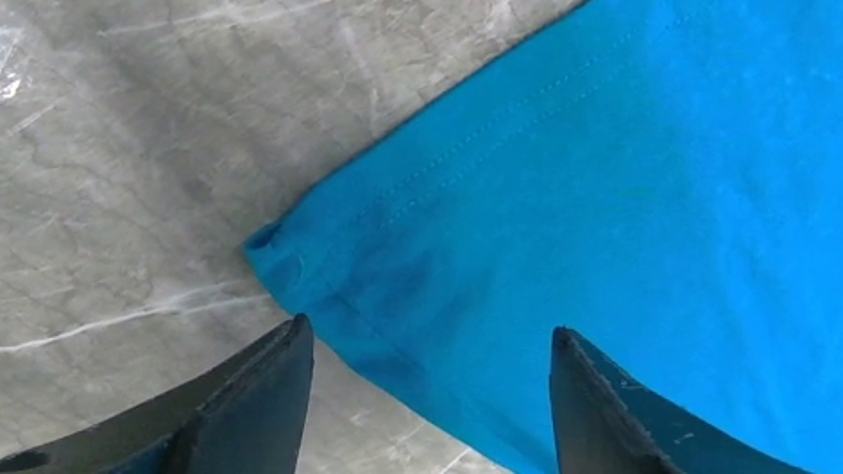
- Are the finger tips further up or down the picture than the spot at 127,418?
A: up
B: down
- A
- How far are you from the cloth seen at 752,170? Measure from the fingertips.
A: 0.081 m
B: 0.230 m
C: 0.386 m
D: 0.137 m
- D
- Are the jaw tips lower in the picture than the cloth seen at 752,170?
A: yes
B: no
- A
